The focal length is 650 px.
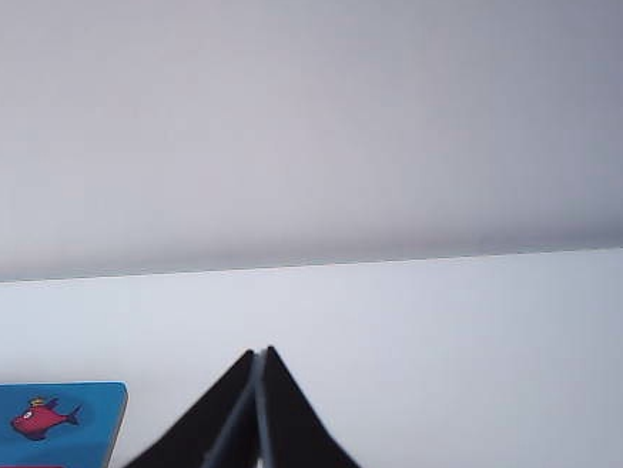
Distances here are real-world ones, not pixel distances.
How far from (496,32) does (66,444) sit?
1.420 ft

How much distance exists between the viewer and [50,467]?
0.27 metres

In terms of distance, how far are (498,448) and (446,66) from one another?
311 mm

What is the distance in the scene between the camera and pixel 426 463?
35.0 cm

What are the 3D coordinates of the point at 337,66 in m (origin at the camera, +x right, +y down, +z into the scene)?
(0.021, -0.138, 0.539)

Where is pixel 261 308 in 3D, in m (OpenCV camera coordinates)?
(-0.040, 0.060, 0.520)

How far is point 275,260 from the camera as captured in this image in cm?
60.8

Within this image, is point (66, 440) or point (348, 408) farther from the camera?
point (348, 408)

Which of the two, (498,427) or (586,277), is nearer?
(498,427)

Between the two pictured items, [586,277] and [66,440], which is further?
[586,277]

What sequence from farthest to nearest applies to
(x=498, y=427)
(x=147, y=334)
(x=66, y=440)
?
(x=147, y=334) > (x=498, y=427) > (x=66, y=440)

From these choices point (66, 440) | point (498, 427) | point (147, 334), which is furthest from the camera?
point (147, 334)

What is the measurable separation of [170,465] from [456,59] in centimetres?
50.5

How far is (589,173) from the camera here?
0.56m

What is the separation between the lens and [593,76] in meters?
0.53

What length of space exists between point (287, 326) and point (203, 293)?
100 millimetres

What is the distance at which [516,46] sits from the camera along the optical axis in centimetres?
52.7

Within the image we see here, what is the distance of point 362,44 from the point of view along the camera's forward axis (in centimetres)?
53.2

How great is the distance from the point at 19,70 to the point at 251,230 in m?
0.24

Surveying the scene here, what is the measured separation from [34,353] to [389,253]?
1.025ft

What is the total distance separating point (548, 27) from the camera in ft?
1.71

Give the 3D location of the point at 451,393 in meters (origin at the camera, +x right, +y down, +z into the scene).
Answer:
(0.087, 0.099, 0.402)

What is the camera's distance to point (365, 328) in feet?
1.57
